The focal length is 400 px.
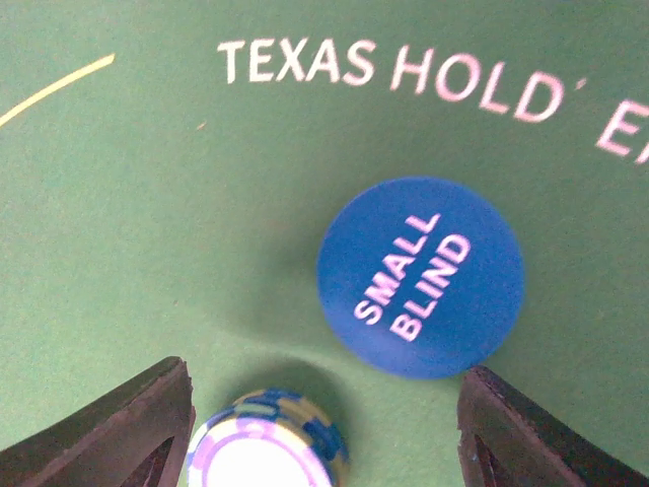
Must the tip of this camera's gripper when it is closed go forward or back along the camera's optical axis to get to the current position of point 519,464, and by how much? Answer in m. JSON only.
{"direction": "back", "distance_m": 0.031}

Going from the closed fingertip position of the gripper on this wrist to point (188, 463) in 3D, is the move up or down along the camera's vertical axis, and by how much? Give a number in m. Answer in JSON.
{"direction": "down", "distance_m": 0.026}

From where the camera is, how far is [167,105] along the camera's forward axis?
11.3cm

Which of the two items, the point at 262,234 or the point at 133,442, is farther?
the point at 262,234

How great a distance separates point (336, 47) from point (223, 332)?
3.23 inches

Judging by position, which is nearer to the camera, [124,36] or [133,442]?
[133,442]

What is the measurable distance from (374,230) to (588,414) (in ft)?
0.210

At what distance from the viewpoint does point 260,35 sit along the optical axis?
10.4 centimetres

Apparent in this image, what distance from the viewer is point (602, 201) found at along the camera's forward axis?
8.5cm

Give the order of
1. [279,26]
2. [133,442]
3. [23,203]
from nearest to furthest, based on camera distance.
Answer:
[133,442]
[279,26]
[23,203]

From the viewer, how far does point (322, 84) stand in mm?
100

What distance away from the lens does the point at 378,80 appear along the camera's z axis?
0.097m

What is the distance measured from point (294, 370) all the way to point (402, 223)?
50mm

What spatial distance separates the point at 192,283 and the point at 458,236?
7.4 centimetres

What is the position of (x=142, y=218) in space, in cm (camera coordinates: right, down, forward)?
(-5.5, -0.7, 11.8)

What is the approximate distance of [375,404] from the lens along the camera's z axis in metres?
0.102

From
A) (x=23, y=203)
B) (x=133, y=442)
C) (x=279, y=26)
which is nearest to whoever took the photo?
(x=133, y=442)

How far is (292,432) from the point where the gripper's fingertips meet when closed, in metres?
0.015

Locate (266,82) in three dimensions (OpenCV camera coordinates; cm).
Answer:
(-1.6, -4.2, 10.5)

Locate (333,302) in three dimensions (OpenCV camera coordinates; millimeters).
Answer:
(2, 15, 100)

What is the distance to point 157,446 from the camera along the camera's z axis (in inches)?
3.11

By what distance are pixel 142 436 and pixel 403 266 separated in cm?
6.3

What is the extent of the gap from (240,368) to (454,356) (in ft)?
0.192

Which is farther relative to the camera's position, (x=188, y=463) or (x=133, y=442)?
(x=188, y=463)

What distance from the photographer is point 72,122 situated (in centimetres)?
12.3

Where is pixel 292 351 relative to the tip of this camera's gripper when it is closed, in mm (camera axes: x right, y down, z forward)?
(-10, -4, 12)

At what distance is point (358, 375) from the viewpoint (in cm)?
10.3
